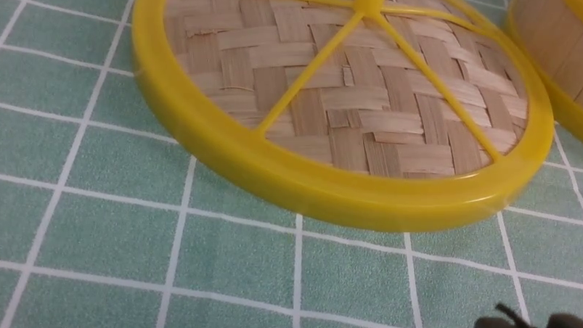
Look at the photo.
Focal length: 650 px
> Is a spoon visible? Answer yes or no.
No.
